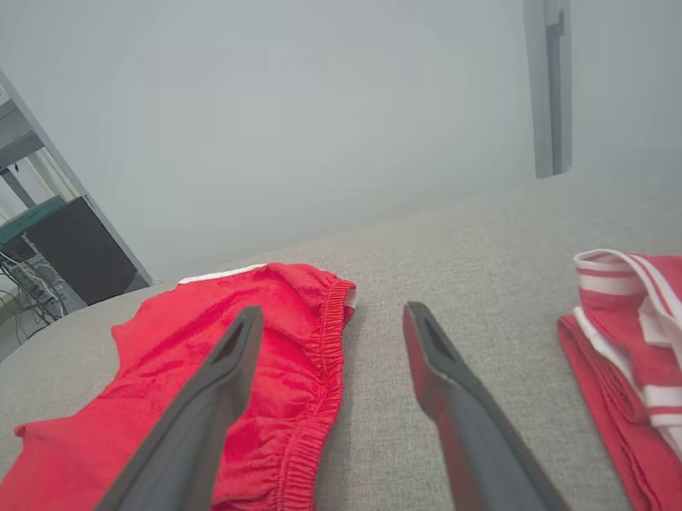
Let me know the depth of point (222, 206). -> It's roughly 79.5 cm from the lens.
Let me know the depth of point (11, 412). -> It's roughly 37.3 cm from the lens.
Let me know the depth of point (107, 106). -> It's roughly 69.2 cm from the lens.
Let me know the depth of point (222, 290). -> It's roughly 40.2 cm from the lens.
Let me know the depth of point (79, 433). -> It's roughly 26.1 cm from the lens.
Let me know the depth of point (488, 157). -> It's roughly 69.5 cm from the lens.
